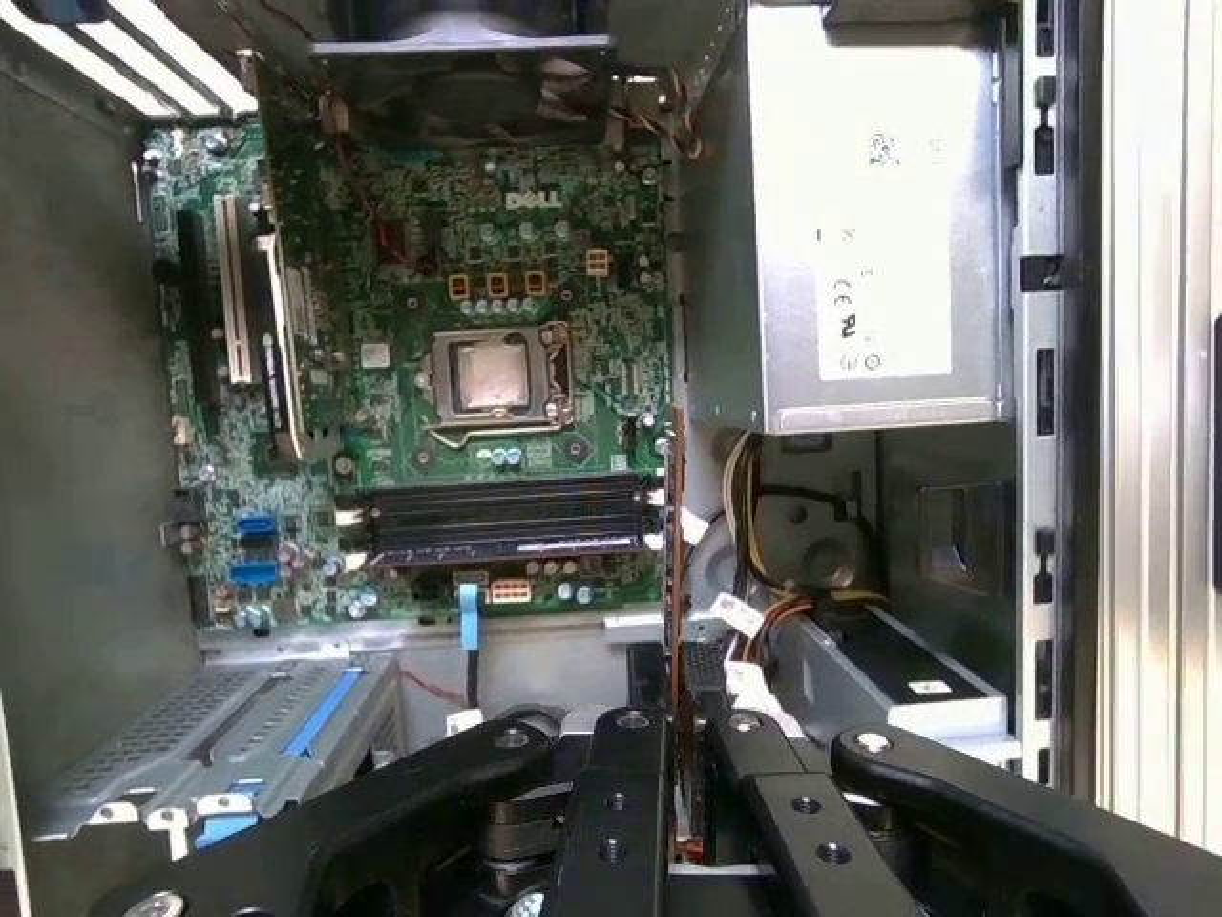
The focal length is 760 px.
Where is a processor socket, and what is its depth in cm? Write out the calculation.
Position in the image: (493, 377)
Opposite edges: (430, 380), (570, 375)
Size in the image = sqrt((570 - 430)^2 + (380 - 375)^2) = 140 px
Real size: about 6.7 cm
Depth = focal length * real size / size in the image = 760 * 6.7 / 140 = 36.4 cm
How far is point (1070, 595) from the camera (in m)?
0.238
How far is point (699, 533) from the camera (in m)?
0.386
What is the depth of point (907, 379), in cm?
23.9
